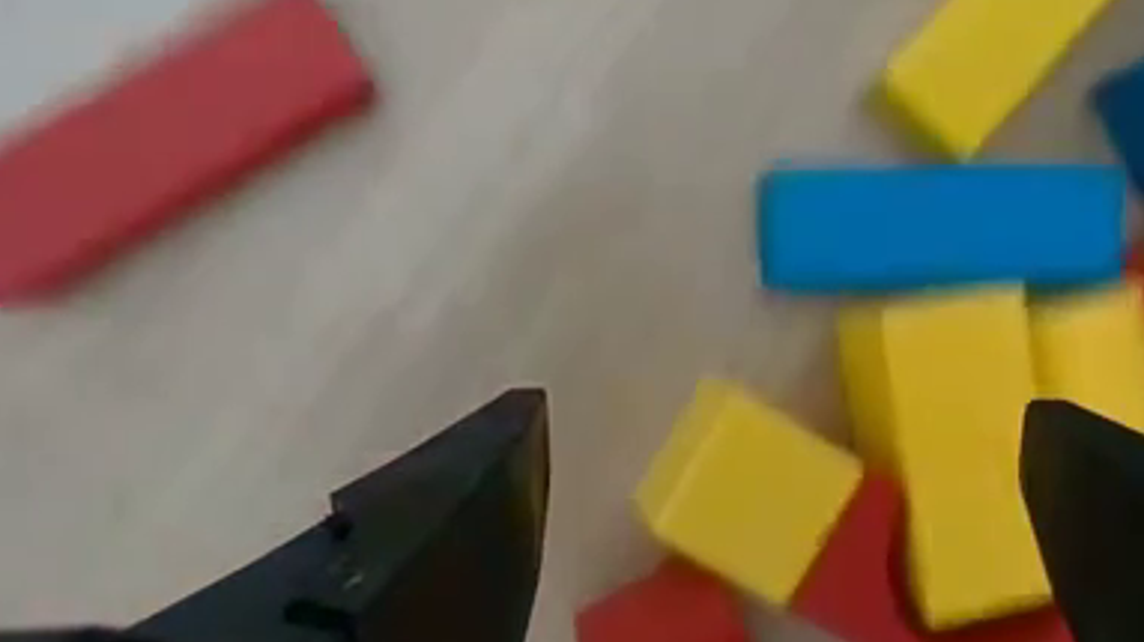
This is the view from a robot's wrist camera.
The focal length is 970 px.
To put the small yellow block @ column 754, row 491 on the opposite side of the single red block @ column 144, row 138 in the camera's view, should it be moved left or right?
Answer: Left
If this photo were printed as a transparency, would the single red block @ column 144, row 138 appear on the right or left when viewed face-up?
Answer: Left
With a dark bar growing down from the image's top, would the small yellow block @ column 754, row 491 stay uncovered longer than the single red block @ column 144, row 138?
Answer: Yes
